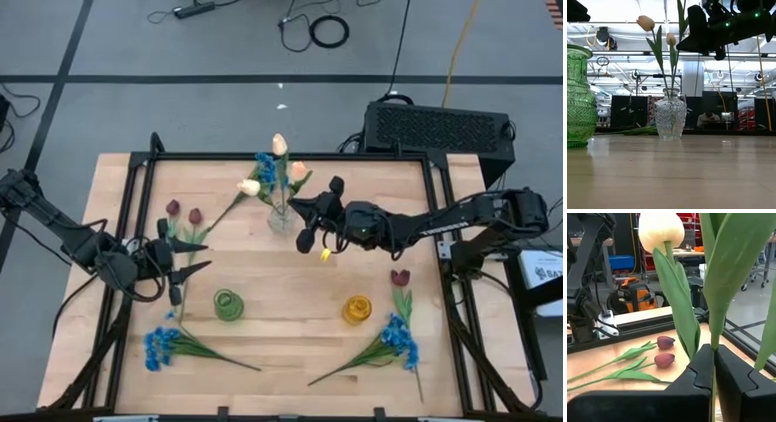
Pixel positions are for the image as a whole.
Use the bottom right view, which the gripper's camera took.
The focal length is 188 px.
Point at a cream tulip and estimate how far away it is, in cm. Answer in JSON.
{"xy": [661, 230], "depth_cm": 13.2}
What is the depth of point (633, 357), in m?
0.463
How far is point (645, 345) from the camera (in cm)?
49.9
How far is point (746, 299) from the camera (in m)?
3.330
